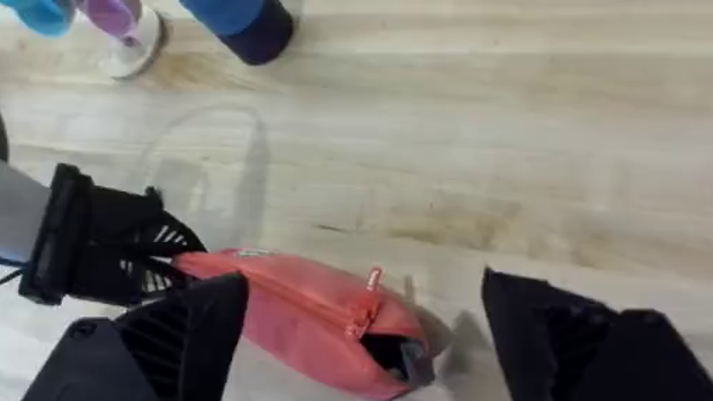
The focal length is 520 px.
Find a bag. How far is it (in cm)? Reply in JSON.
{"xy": [329, 321], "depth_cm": 37.8}
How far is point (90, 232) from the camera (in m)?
0.39
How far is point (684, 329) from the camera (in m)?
0.36
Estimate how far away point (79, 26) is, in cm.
70.3
